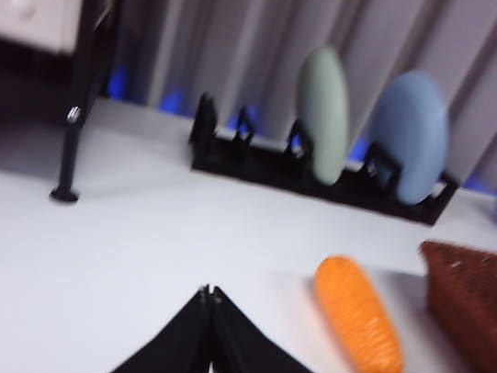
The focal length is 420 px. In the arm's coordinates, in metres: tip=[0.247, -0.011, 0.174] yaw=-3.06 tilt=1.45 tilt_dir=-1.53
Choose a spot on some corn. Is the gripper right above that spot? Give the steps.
Corn: pixel (359, 314)
Where the gripper would land: below the picture
Error right in the picture ≈ 0.161 m
Error up in the picture ≈ 0.163 m
Picture right, in the arm's axes = (cos(yaw), sin(yaw)) = (cos(-3.06), sin(-3.06)) = (-0.997, -0.082)
Picture up, in the arm's axes = (-sin(yaw), cos(yaw)) = (0.082, -0.997)
Move = error right * picture right + error up * picture up = 0.161 * (-0.997, -0.082) + 0.163 * (0.082, -0.997) = (-0.147, -0.176) m
Target = tip + move = (0.247, -0.011) + (-0.147, -0.176) = (0.100, -0.187) m
Length of the move = sqrt((-0.147)^2 + (-0.176)^2) = 0.229 m
Lined up (within 0.02 m)? 0.229 >= 0.02, so no
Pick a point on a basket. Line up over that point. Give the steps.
Basket: pixel (464, 299)
Where the gripper would land: below the picture
Error right in the picture ≈ 0.269 m
Error up in the picture ≈ 0.199 m
Picture right, in the arm's axes = (cos(yaw), sin(yaw)) = (cos(-3.06), sin(-3.06)) = (-0.997, -0.082)
Picture up, in the arm's axes = (-sin(yaw), cos(yaw)) = (0.082, -0.997)
Move = error right * picture right + error up * picture up = 0.269 * (-0.997, -0.082) + 0.199 * (0.082, -0.997) = (-0.252, -0.220) m
Target = tip + move = (0.247, -0.011) + (-0.252, -0.220) = (-0.005, -0.231) m
Length of the move = sqrt((-0.252)^2 + (-0.220)^2) = 0.335 m
Already lined up (within 0.02 m)? 0.335 >= 0.02, so no
